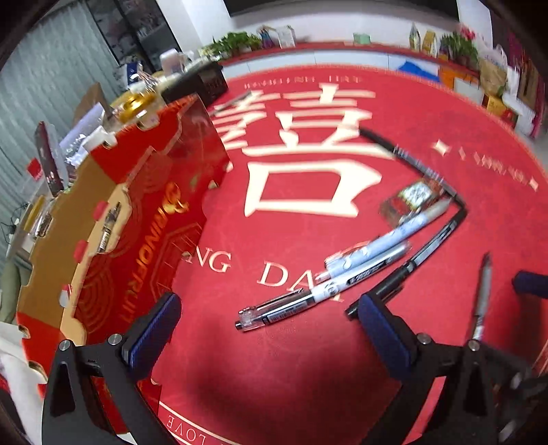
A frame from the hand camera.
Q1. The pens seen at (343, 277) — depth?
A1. The camera is 4.7 in from the pens seen at (343, 277).

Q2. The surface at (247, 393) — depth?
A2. The camera is 3.9 in from the surface at (247, 393).

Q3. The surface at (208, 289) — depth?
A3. The camera is 5.6 in from the surface at (208, 289).

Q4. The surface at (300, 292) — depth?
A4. The camera is 4.8 in from the surface at (300, 292).

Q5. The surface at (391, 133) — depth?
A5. The camera is 7.1 in from the surface at (391, 133).

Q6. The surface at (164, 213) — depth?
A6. The camera is 5.0 in from the surface at (164, 213).

